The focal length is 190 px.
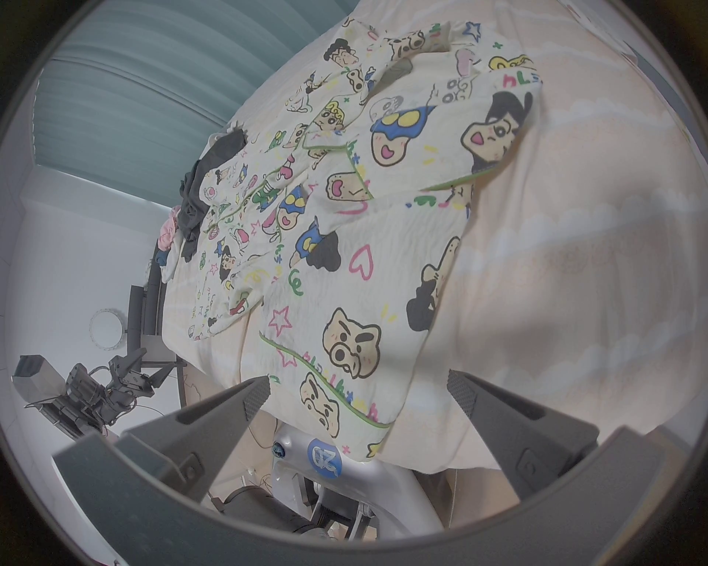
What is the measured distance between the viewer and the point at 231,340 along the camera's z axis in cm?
23.4

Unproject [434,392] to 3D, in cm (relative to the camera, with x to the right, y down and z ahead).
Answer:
(4.6, 6.2, 9.5)

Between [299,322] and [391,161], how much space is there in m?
0.137

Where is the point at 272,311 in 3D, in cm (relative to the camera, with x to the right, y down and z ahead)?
(-7.7, 2.7, 17.2)

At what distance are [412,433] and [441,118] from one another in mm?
190

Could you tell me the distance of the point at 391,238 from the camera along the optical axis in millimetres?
112

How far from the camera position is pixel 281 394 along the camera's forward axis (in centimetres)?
17.0

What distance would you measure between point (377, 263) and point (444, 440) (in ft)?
0.391

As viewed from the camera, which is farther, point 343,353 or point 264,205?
point 264,205

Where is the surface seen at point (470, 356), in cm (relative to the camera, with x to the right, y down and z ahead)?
(6.1, 3.9, 8.7)

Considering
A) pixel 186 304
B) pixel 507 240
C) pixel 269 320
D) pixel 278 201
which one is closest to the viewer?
pixel 507 240

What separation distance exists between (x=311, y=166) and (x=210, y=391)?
188.9 cm

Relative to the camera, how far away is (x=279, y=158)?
0.227 metres

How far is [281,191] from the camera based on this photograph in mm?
207

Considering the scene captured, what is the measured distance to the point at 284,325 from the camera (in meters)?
0.162

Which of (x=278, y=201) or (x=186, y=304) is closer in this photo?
(x=278, y=201)

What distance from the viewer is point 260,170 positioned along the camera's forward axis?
0.263 metres

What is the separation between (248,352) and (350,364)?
15.3cm

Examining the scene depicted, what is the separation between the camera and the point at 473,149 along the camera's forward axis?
7.6 cm

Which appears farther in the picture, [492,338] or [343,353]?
[343,353]

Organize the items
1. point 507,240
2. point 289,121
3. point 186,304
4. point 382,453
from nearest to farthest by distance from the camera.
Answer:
point 507,240 → point 382,453 → point 289,121 → point 186,304

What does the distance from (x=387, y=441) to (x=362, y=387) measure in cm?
4.6

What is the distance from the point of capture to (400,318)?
106 millimetres
